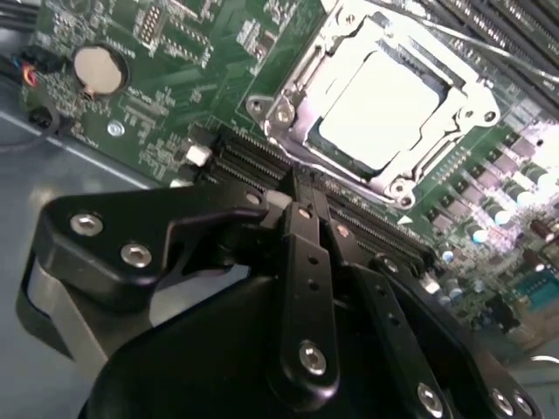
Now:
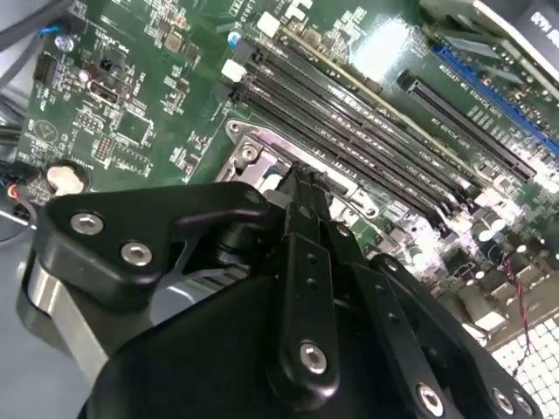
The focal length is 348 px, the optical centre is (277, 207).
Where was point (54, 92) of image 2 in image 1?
out of view
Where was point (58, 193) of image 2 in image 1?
[87, 89]
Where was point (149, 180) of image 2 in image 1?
[207, 72]
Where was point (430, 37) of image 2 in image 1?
out of view
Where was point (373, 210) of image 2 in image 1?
[492, 114]
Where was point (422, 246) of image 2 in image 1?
[545, 167]
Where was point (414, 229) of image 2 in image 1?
[540, 141]
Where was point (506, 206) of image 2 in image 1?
out of view
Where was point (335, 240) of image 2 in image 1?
on the gripper
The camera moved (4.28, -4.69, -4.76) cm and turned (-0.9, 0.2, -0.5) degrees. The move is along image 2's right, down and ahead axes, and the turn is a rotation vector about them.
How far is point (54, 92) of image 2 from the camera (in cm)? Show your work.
Same point in image 1: out of view, so can't triangulate
Estimated depth ≈ 17.4 cm
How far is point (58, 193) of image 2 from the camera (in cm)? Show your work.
Same point in image 1: (87, 89)
Lens distortion: small
Corrected for the turn = (87, 89) rotated by (0.9, -0.2, 0.5) degrees = (85, 81)
Parallax in y = 81 − 193 = -112 px
Pixels from centre = 81 − 207 = -126 px
Depth = (focal length × move down − pixels from centre × move ahead) ÷ parallax = (348 × (-4.69) − (-126) × (-4.76)) ÷ (-112) = (-1632.12 − 599.76) ÷ (-112) = -2231.88 ÷ (-112) = 19.9 cm
